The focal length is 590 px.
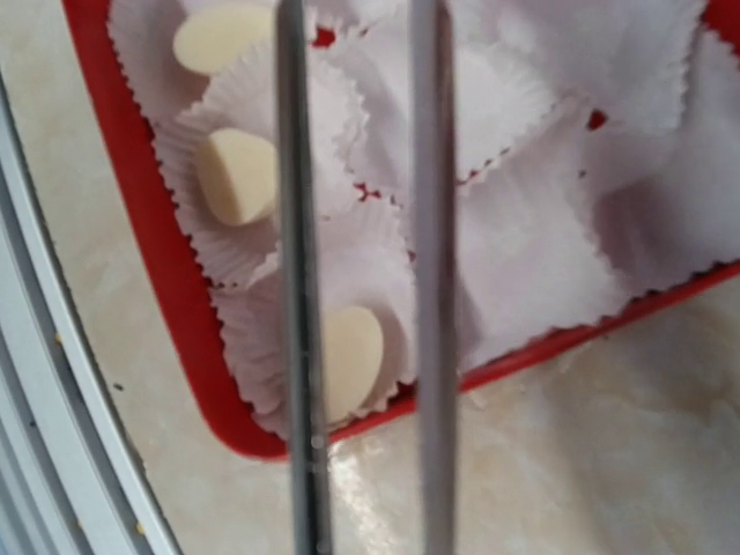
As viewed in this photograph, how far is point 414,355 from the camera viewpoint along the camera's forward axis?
0.190m

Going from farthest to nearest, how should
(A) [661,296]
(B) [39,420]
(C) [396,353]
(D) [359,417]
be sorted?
(B) [39,420]
(C) [396,353]
(D) [359,417]
(A) [661,296]

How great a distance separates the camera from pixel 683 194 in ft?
0.526

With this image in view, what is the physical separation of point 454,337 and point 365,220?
0.153ft

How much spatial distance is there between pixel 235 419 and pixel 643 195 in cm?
13.7

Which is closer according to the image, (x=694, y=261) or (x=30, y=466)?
(x=694, y=261)

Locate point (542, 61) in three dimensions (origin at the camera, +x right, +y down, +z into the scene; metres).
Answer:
(0.054, -0.065, 0.168)

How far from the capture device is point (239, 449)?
150 mm

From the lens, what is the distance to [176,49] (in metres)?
0.196

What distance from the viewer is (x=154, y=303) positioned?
221 mm

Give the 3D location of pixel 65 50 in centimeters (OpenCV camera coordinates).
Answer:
(-13.2, -10.0, 23.3)

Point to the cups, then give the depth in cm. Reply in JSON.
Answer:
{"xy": [544, 243], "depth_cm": 17.0}

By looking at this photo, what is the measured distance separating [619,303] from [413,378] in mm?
70

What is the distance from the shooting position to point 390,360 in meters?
0.188

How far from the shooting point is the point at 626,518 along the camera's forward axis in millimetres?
185

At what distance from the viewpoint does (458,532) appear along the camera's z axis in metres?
0.196

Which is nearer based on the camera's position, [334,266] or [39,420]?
[334,266]

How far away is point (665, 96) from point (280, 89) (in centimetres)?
12.3
